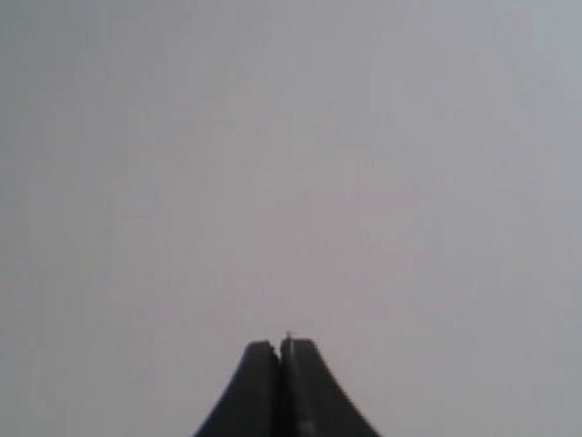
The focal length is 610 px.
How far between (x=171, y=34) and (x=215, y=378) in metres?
0.22

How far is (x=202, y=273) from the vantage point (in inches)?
14.96

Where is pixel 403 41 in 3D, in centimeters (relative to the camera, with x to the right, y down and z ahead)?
(6.7, -10.5, 36.6)

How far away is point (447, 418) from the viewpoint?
1.195 feet

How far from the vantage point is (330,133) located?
0.37m

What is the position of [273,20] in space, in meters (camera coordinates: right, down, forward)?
(-0.011, -0.121, 0.375)

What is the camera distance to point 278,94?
37.4 cm

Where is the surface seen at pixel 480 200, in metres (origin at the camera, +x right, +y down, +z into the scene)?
(0.111, -0.010, 0.361)

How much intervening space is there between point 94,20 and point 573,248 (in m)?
0.32

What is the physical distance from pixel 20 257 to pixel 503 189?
0.994 feet

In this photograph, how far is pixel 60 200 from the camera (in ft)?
1.28

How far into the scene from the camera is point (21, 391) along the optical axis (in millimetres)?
394

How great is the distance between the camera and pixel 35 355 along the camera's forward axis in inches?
15.45

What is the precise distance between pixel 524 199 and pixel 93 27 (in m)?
0.28

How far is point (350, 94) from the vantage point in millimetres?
370

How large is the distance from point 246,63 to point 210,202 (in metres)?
0.09

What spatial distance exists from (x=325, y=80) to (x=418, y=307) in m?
0.15

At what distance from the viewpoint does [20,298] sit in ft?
1.29
